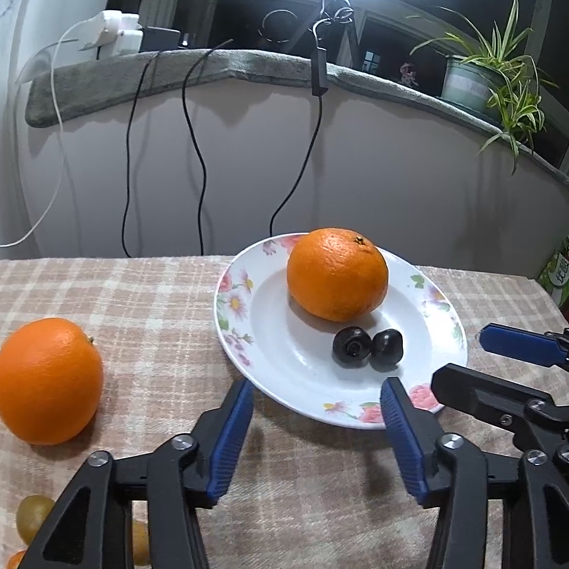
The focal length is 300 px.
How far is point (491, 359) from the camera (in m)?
0.24
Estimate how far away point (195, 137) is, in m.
0.32
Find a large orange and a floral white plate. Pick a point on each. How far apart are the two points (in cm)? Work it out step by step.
Large orange: at (336, 274), depth ≈ 18.6 cm
Floral white plate: at (289, 373), depth ≈ 17.3 cm
Difference across the image ≈ 6.6 cm
Depth difference = 18.6 − 17.3 = 1.3 cm
Distance = √(difference across the image² + depth difference²) = √(6.6² + 1.3²) = 6.7 cm
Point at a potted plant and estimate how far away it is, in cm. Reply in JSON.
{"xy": [469, 84], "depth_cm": 37.0}
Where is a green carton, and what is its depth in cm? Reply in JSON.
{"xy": [566, 268], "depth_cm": 58.7}
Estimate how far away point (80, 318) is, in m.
0.17
